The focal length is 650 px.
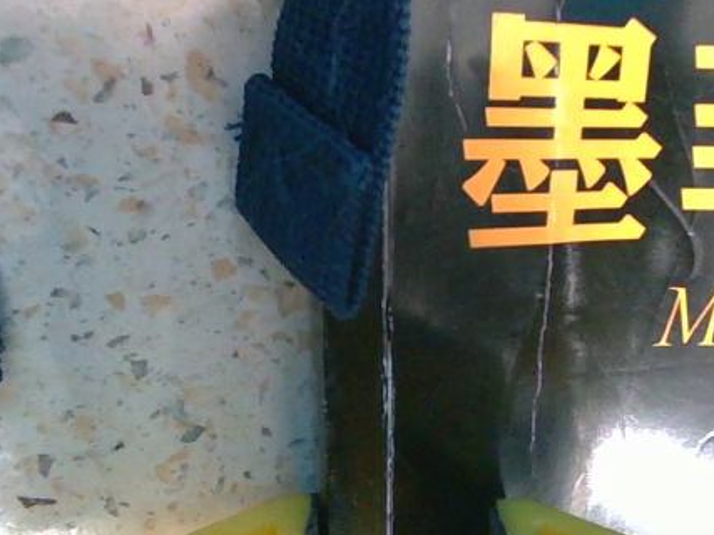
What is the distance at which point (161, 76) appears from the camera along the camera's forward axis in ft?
0.252

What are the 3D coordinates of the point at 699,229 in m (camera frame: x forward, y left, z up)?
(0.084, -0.046, 0.005)

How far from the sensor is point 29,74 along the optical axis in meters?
0.073

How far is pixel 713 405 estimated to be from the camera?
9.3cm

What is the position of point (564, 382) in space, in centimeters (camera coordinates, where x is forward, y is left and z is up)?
(8.8, -2.9, -1.6)

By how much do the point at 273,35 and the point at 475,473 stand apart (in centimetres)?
6.3

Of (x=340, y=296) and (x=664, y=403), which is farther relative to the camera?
(x=664, y=403)

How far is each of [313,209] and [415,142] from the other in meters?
0.017

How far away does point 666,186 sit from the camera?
0.269 feet

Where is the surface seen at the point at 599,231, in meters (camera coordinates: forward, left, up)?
(0.082, -0.031, 0.005)

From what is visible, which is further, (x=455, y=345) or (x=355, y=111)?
(x=455, y=345)

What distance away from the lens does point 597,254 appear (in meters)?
0.083

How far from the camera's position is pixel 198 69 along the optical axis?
7.8cm

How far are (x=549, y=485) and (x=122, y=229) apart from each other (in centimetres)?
6.8

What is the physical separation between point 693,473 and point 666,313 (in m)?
0.028

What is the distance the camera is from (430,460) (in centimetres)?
8.7

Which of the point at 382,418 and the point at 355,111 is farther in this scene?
the point at 382,418

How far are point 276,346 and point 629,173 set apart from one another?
51mm

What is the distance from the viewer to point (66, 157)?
76mm

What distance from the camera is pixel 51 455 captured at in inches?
3.27

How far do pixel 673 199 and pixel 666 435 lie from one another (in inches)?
1.40
